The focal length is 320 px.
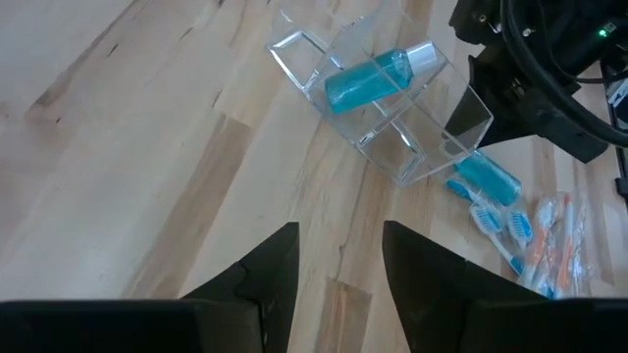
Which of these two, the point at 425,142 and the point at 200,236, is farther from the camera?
the point at 425,142

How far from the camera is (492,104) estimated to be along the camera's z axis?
0.865 feet

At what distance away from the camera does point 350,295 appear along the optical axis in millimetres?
238

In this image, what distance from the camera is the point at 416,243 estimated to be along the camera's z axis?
0.279 feet

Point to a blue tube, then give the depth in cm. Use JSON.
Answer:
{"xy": [373, 76], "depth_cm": 24.5}

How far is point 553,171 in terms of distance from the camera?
1.310 feet

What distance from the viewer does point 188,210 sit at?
8.38 inches

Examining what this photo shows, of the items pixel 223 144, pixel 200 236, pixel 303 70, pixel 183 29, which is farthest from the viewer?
pixel 303 70

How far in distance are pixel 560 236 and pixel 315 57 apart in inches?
13.19

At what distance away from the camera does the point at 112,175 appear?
20.2cm

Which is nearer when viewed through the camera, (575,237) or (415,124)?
(415,124)

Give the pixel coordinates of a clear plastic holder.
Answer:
(392, 109)

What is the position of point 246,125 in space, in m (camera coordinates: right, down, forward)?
(-0.055, -0.043, 0.252)

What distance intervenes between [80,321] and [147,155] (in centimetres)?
20.4

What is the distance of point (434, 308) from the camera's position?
0.071m

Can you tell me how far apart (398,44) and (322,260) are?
0.872 feet

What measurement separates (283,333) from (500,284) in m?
0.050

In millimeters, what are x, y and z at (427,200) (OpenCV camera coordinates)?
(105, 20, 300)

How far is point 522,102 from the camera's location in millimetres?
216
